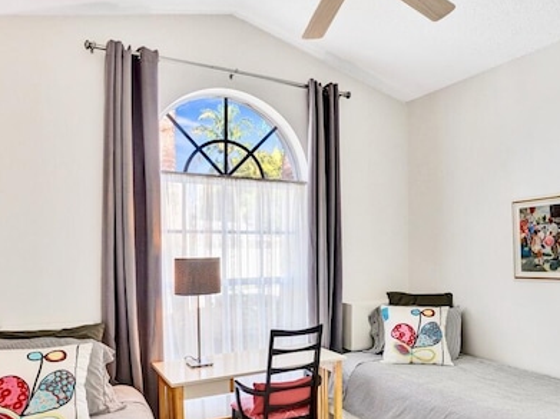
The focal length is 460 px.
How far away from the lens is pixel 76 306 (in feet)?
9.23

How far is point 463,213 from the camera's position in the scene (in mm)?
3617

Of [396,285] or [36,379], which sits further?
[396,285]

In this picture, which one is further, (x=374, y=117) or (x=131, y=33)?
(x=374, y=117)

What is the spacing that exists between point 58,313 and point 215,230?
1.14 metres

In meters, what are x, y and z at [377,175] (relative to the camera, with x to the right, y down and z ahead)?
(0.84, -0.29, 4.02)

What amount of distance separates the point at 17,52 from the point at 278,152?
1856 mm

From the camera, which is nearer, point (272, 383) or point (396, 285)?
point (272, 383)

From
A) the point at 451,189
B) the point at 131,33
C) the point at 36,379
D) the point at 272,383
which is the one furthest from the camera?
the point at 451,189

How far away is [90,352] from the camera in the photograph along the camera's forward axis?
92.2 inches

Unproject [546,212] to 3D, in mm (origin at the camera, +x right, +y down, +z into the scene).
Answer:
(1737, 25, 3017)

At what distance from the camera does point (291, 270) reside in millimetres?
3581

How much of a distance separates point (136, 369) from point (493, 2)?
120 inches

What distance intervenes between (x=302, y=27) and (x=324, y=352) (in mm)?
2363

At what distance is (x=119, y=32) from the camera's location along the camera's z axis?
3134mm

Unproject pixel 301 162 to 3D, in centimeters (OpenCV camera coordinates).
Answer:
(17, -37, 373)

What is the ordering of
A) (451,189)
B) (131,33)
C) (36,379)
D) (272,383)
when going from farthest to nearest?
(451,189) → (131,33) → (272,383) → (36,379)

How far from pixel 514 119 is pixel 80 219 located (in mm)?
2990

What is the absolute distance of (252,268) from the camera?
3.43m

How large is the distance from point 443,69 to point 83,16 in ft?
8.39

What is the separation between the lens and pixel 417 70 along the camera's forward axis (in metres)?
3.73

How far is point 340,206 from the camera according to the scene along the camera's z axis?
3703 mm

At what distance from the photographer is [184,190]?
3.23m
